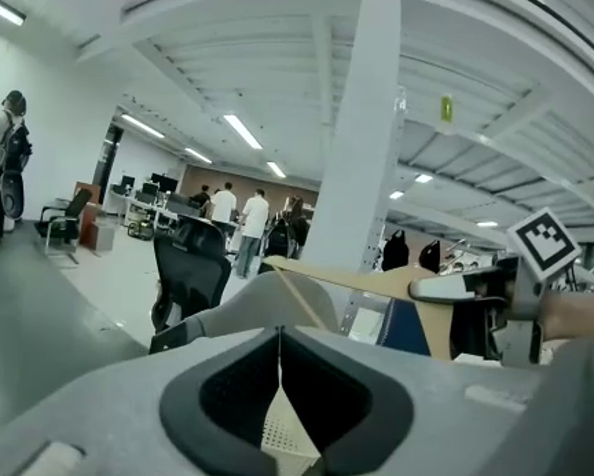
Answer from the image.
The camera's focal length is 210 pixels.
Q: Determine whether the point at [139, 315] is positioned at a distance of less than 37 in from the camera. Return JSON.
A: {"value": false}
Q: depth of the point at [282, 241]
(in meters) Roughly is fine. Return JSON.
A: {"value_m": 2.24}
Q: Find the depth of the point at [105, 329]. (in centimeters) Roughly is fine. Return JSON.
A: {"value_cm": 100}
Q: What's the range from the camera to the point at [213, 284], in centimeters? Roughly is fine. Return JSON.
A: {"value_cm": 100}
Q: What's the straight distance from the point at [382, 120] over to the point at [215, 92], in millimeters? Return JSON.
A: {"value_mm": 3008}
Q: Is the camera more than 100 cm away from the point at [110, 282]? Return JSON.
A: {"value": true}
